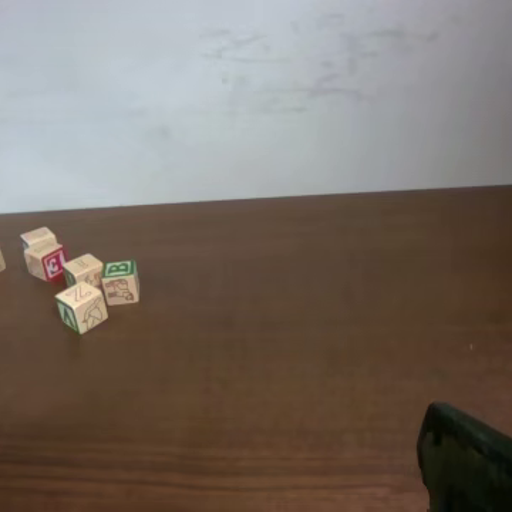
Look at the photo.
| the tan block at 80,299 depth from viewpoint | 0.393 m |
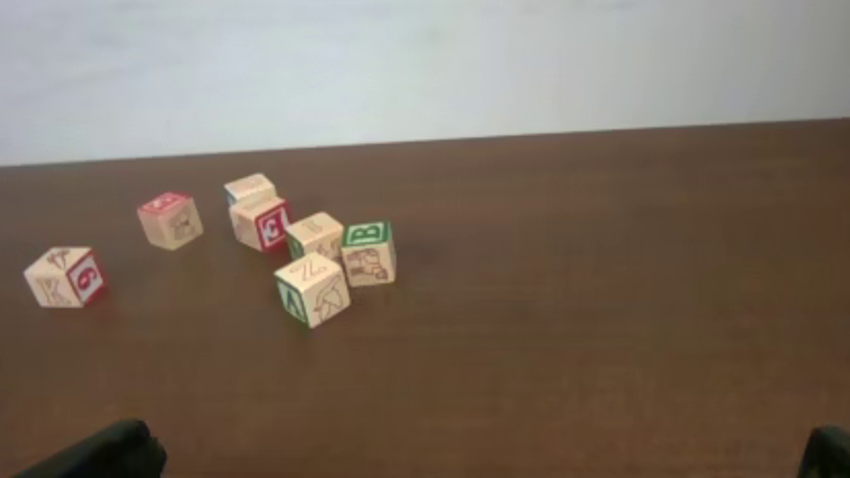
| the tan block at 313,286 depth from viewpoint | 0.391 m |
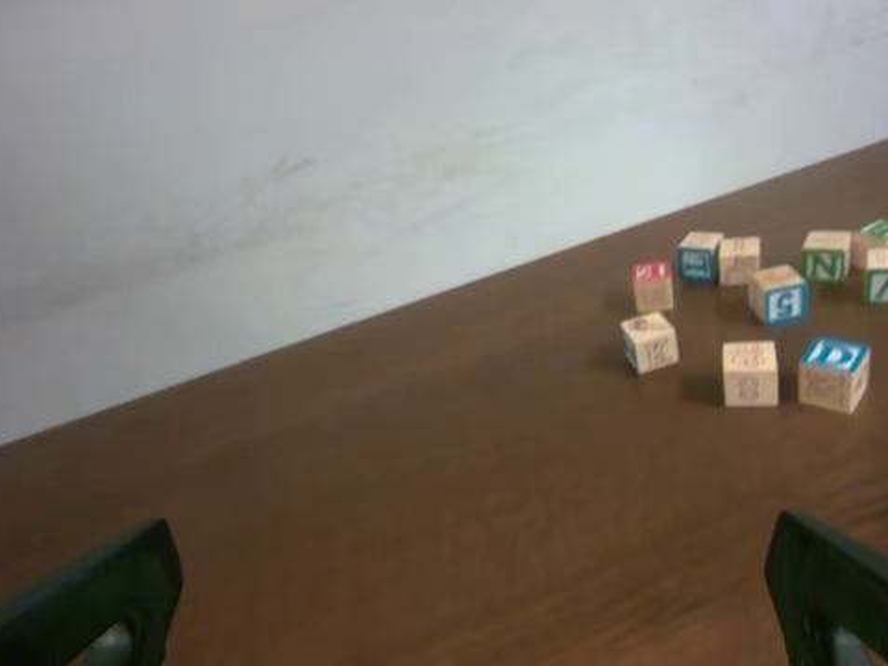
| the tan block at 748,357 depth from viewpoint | 0.377 m |
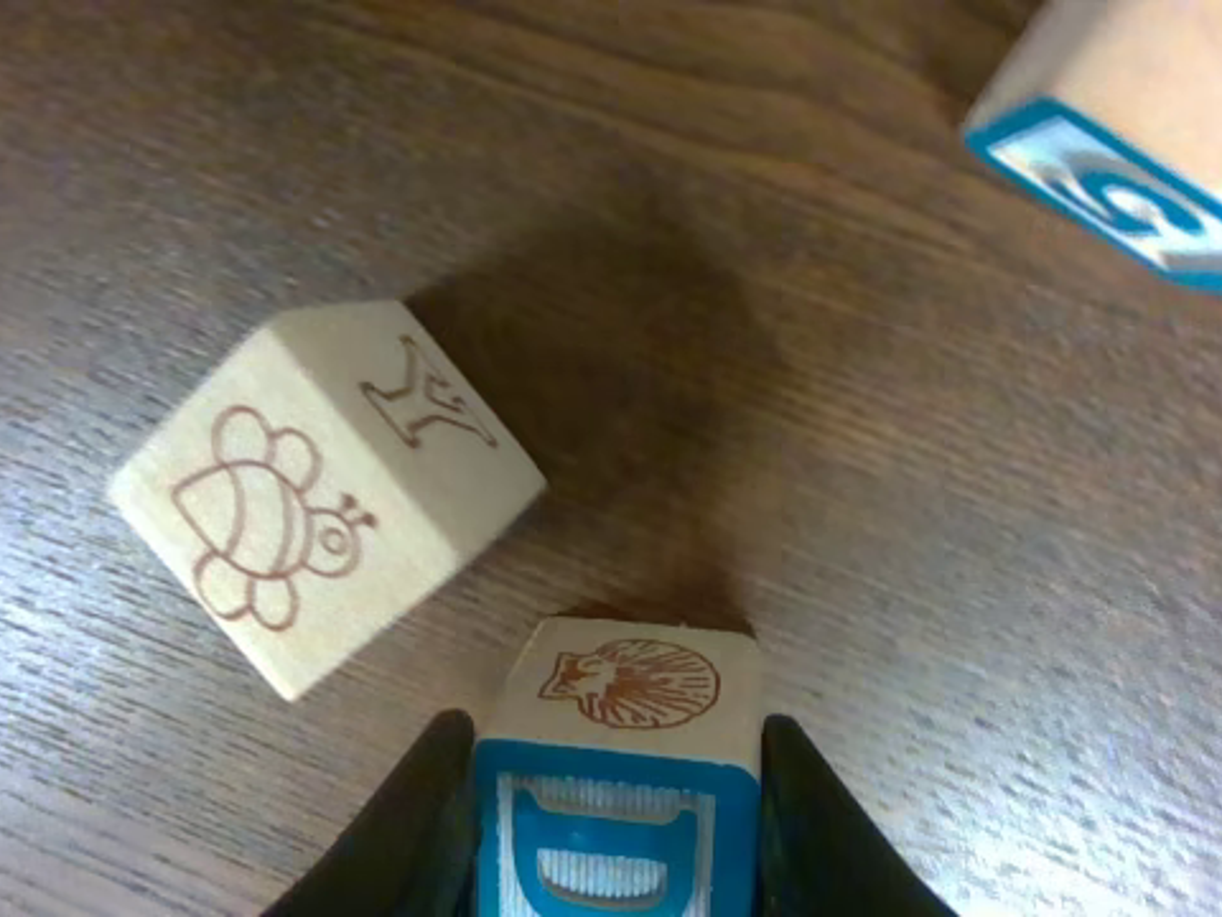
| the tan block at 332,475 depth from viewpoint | 0.080 m |
